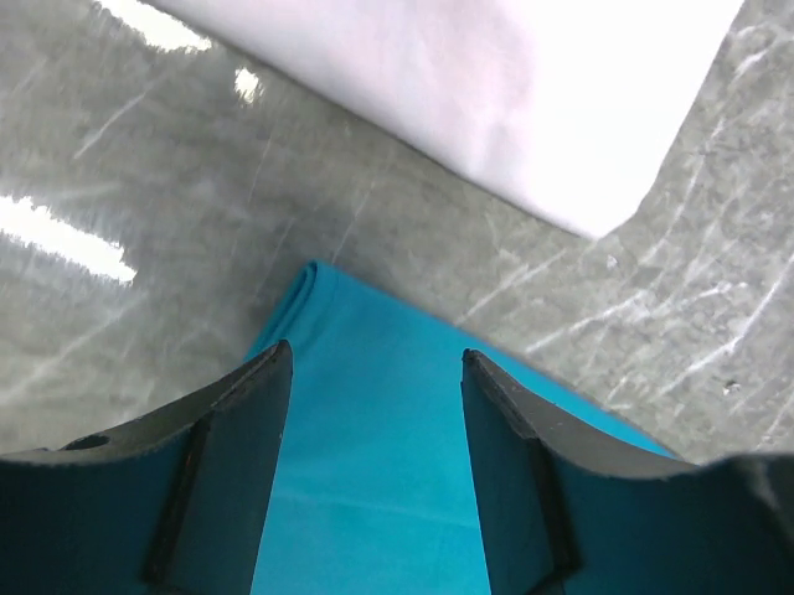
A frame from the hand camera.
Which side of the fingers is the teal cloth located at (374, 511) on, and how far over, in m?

left by 0.005 m

